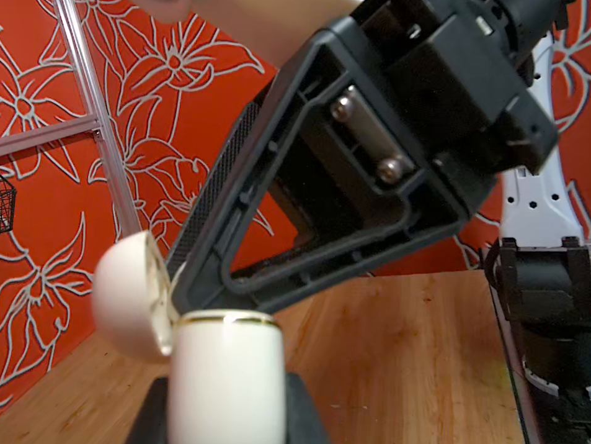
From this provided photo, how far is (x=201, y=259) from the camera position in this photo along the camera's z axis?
10.8cm

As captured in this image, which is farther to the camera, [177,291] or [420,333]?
[420,333]

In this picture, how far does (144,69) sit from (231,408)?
90.9 cm

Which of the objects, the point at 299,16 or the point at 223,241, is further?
the point at 299,16

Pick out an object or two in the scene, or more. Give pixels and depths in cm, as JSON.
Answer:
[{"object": "white charging case", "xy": [225, 413], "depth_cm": 7.1}]

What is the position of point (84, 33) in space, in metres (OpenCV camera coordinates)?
(-0.487, -0.406, 0.852)

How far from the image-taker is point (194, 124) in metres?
0.87

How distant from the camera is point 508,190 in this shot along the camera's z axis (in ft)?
1.48

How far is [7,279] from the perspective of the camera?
2.286 ft

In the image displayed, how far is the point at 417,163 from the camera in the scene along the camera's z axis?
0.13 meters

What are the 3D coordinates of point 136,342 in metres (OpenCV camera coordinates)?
(-0.032, 0.022, 0.083)

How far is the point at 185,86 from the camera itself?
83.9 cm

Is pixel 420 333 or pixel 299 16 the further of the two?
pixel 420 333

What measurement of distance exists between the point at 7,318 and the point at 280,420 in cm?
81.2

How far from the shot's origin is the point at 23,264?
72.7cm

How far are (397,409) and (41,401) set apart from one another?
21.11 inches

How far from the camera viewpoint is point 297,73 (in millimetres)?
114

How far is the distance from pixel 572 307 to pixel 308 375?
30.1 centimetres
